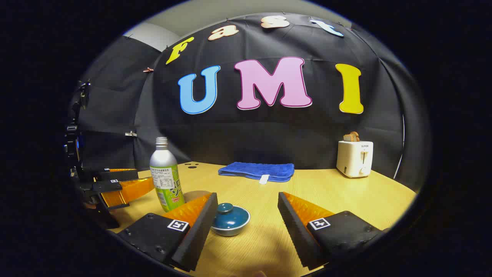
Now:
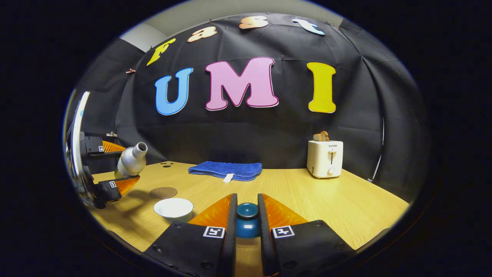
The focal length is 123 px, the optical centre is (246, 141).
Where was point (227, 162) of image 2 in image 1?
[257, 162]
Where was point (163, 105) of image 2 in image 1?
[189, 104]
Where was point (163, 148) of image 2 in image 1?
[187, 148]
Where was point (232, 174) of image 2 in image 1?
[267, 175]
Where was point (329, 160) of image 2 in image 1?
[361, 160]
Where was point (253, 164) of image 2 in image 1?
[286, 165]
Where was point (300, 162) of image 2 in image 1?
[330, 162]
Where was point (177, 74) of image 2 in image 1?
[202, 72]
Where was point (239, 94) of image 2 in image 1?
[272, 94]
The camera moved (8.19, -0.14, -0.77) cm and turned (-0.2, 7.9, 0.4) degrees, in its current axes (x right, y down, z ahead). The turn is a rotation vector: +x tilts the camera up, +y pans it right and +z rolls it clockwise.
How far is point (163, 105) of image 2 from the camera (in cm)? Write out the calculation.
In image 1: (189, 104)
Lens distortion: too large to triangulate
Estimated depth: about 64.2 cm
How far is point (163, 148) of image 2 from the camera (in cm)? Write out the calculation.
In image 1: (187, 148)
Lens distortion: too large to triangulate
Estimated depth: about 74.8 cm
